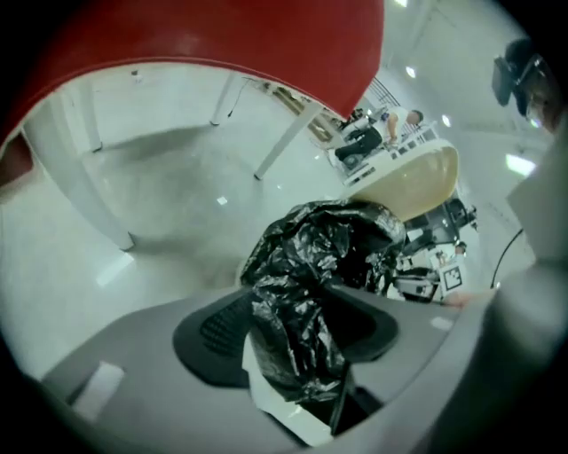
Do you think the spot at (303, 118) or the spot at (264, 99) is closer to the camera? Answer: The spot at (303, 118) sits closer.
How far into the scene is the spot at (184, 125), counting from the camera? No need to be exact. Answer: Roughly 59 cm.
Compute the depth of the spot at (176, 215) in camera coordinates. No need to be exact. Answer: Roughly 42 cm.
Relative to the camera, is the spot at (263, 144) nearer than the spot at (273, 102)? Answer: Yes.
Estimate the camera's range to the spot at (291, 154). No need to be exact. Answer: Estimated at 121 cm.
